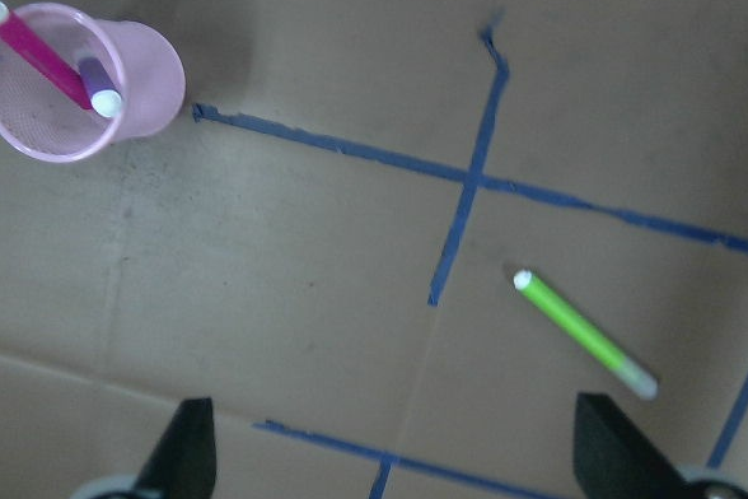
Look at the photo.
- fingertips to the pink pen: left by 195mm / up by 135mm / forward by 165mm
